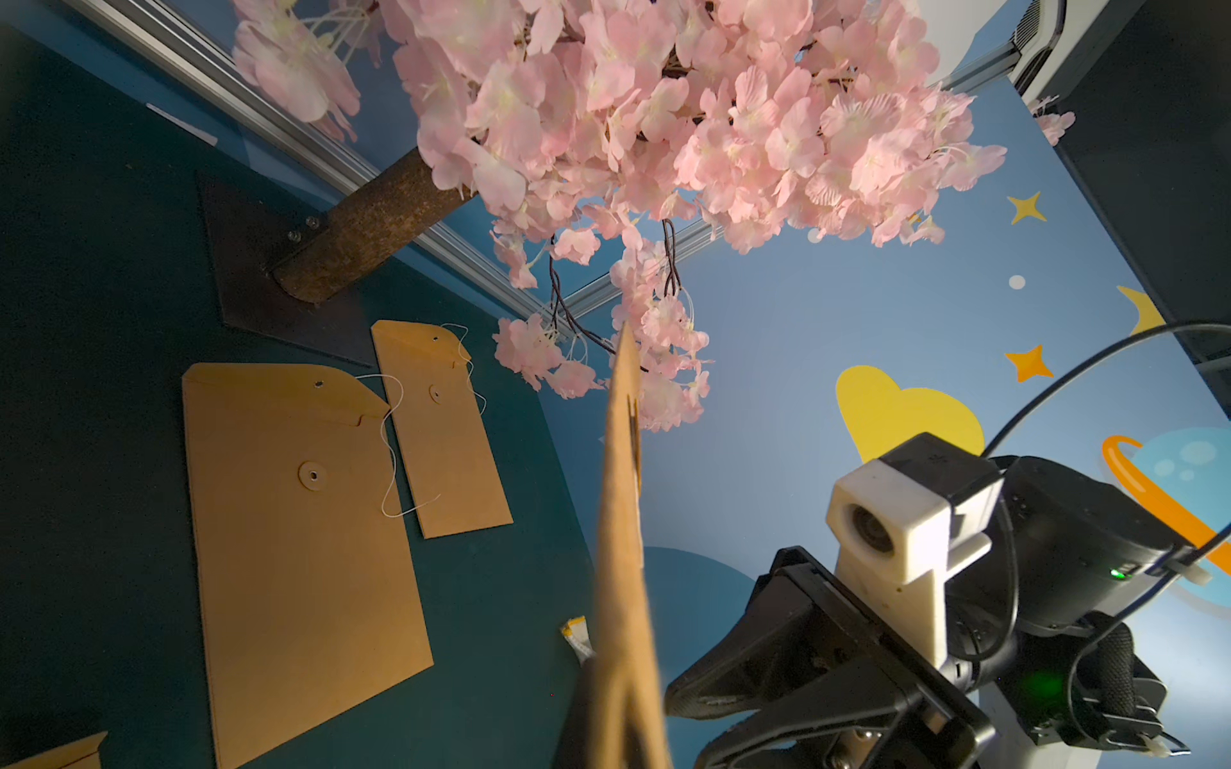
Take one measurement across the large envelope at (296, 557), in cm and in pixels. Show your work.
Actual span ~ 15.6 cm
Endpoints: (198, 568), (408, 546)
Span in pixels = sqrt((408 - 198)**2 + (568 - 546)**2) = 211 px
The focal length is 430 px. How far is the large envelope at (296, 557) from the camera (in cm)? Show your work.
Distance = focal length * actual span / span in pixels = 430 * 15.6 / 211 = 31.8 cm
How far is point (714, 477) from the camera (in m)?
0.793
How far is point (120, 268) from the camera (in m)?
0.282
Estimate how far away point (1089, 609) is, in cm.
18.1
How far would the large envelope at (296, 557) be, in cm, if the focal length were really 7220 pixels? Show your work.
Distance = focal length * actual span / span in pixels = 7220 * 15.6 / 211 = 533.8 cm
